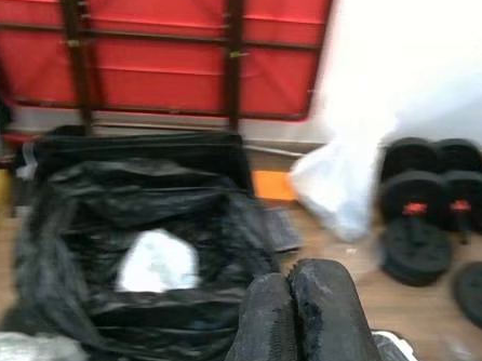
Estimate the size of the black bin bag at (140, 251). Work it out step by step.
Real span ≈ 48.5 cm
Endpoints: (17, 242), (275, 261)
Span in pixels = sqrt((275 - 17)^2 + (261 - 242)^2) = 259 px
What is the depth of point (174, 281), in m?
0.929
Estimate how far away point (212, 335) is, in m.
0.869
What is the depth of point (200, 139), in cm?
97.9
